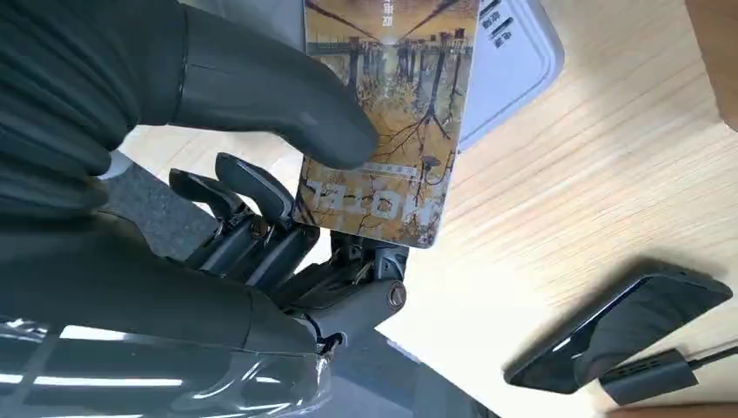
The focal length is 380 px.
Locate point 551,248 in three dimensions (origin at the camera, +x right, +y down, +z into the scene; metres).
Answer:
(0.118, 0.024, 0.243)

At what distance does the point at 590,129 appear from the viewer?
0.626ft

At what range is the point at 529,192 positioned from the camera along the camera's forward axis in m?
0.216

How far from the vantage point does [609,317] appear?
10.84 inches

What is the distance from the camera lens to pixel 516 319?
29.2cm

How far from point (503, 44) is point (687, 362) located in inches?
13.91

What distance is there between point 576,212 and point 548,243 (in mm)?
27

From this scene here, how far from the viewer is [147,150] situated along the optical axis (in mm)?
205

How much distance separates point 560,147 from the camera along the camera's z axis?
19.8 cm

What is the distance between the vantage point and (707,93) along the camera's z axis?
180mm

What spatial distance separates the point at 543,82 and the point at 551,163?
7.2cm

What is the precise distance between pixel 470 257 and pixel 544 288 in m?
0.066

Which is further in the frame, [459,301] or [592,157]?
[459,301]

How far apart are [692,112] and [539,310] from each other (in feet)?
0.531

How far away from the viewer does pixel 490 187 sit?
213 mm

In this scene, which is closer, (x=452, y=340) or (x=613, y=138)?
(x=613, y=138)

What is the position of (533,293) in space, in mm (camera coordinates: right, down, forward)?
(118, 59, 271)

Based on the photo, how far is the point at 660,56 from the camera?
169 millimetres

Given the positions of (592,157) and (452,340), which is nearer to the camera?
(592,157)

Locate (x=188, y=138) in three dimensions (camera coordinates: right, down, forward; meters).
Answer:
(-0.097, -0.039, 0.201)
